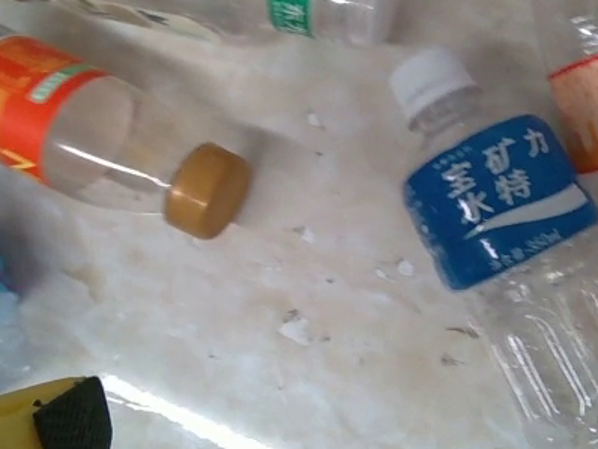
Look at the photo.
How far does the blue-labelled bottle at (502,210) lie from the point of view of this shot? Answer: 19.7 centimeters
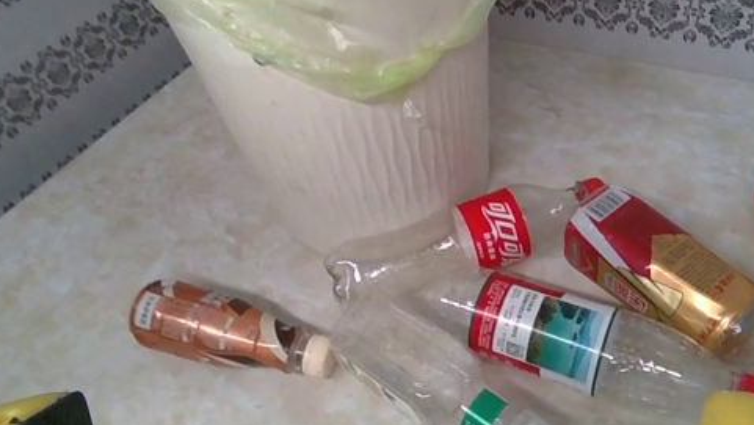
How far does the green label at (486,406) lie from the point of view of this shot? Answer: 39.6 centimeters
